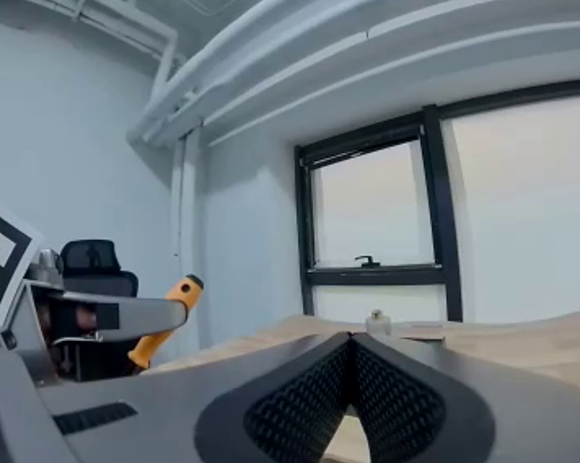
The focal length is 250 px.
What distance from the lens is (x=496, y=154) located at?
854mm

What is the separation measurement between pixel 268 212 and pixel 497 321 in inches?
50.97

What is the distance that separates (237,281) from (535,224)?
1629mm

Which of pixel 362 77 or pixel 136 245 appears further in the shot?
pixel 136 245

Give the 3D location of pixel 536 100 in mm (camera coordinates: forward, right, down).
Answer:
(684, 1127, -619)

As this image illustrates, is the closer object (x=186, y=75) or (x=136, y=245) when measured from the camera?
(x=186, y=75)

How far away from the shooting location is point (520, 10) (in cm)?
46.5

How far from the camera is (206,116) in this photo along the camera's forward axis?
1.457 m

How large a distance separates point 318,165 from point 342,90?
19.44 inches

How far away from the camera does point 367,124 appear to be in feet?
4.141

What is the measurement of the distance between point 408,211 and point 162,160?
68.19 inches

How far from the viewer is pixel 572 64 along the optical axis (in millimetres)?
445

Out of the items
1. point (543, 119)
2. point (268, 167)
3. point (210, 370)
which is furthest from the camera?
point (268, 167)

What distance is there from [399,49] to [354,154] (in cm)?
61.0

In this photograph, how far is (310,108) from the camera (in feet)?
4.013

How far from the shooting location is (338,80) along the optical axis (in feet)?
3.653

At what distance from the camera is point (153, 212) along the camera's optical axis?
1730 mm

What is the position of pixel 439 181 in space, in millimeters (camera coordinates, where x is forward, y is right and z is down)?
(982, 681, -227)

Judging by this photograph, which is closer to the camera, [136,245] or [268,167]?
[268,167]

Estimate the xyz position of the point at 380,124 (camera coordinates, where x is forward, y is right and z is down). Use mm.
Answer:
(1206, 475, -588)

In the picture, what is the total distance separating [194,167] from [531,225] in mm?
1972

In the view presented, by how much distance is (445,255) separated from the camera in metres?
0.964

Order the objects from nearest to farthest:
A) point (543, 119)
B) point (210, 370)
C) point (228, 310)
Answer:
point (210, 370) < point (543, 119) < point (228, 310)
